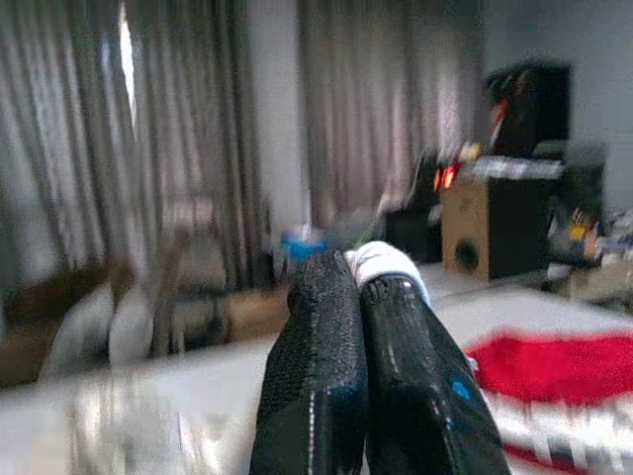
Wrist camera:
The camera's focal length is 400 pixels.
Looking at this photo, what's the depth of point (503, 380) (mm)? 590 millimetres
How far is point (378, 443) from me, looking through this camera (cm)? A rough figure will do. 6 centimetres
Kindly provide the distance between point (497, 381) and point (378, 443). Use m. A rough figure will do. 0.61 metres
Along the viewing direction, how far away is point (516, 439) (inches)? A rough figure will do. 20 inches
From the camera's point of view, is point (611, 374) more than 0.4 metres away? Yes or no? yes
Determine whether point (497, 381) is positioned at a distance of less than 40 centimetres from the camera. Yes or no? no
